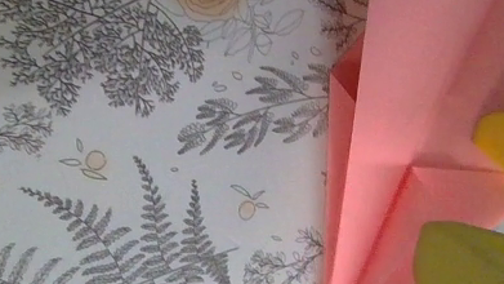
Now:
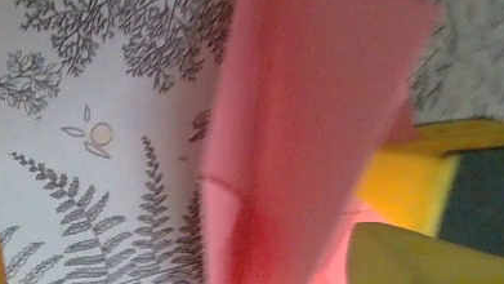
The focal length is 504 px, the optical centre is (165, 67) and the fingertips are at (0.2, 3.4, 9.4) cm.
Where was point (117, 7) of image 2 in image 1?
[91, 51]
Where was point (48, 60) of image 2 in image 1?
[38, 106]
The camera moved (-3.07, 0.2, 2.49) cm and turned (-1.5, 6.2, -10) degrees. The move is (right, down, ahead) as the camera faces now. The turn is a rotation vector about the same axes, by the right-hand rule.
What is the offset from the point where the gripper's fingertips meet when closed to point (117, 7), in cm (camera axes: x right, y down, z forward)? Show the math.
Same point in image 1: (91, 51)
Lens distortion: small
With the camera's turn undone = (91, 51) rotated by (1.5, -6.2, 10) degrees = (39, 20)
Parallax in x = 39 − 117 = -78 px
Pixels from centre = 39 − 165 = -126 px
Depth = (focal length × move right − pixels from centre × move ahead) ÷ parallax = (504 × (-3.07) − (-126) × 2.49) ÷ (-78) = (-1547.28 − (-313.74)) ÷ (-78) = -1233.54 ÷ (-78) = 15.8 cm
Right of the camera = (x − centre x) × depth ÷ focal length = (117 − 165) × 15.8 ÷ 504 = -1.5 cm
Down from the camera = (y − centre y) × depth ÷ focal length = (7 − 67) × 15.8 ÷ 504 = -1.9 cm
Offset = (right, down, depth) − fingertips = (-1.5, -1.9, 15.8) − (0.2, 3.4, 9.4) = (-1.7, -5.3, 6.4) cm
Between the fingers? no
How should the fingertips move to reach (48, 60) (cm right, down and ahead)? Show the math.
Same point in image 1: (38, 106)
Lens distortion: small
With the camera's turn undone = (38, 106) rotated by (1.5, -6.2, 10) degrees = (-25, 66)
Parallax in x = -25 − 48 = -73 px
Pixels from centre = -25 − 165 = -190 px
Depth = (focal length × move right − pixels from centre × move ahead) ÷ parallax = (504 × (-3.07) − (-190) × 2.49) ÷ (-73) = (-1547.28 − (-473.1)) ÷ (-73) = -1074.18 ÷ (-73) = 14.7 cm
Right of the camera = (x − centre x) × depth ÷ focal length = (48 − 165) × 14.7 ÷ 504 = -3.4 cm
Down from the camera = (y − centre y) × depth ÷ focal length = (60 − 67) × 14.7 ÷ 504 = -0.2 cm
Offset = (right, down, depth) − fingertips = (-3.4, -0.2, 14.7) − (0.2, 3.4, 9.4) = (-3.6, -3.6, 5.3) cm
Between the fingers? no
